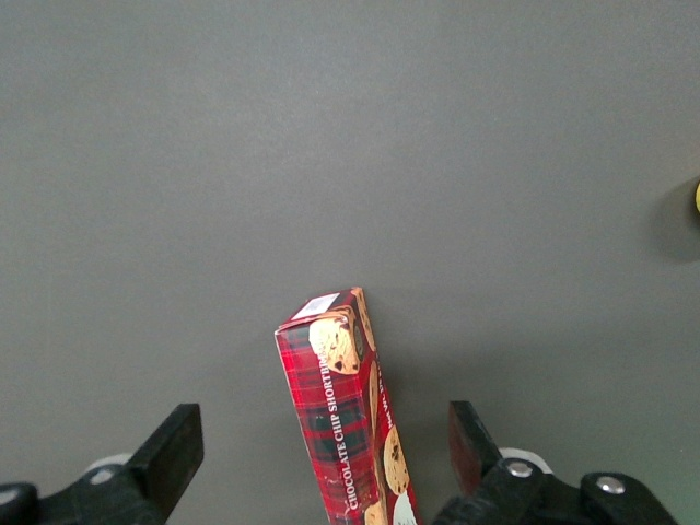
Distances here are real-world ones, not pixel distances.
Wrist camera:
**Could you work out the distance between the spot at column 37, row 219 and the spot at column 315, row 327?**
245 millimeters

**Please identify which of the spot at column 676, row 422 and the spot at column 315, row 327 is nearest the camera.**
the spot at column 315, row 327

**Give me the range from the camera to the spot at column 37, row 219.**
315 millimeters

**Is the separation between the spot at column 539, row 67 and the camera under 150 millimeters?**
no

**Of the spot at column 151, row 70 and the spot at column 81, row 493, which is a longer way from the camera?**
the spot at column 151, row 70

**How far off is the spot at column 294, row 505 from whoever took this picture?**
325 millimeters

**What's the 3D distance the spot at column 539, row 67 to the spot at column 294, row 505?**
362 millimeters

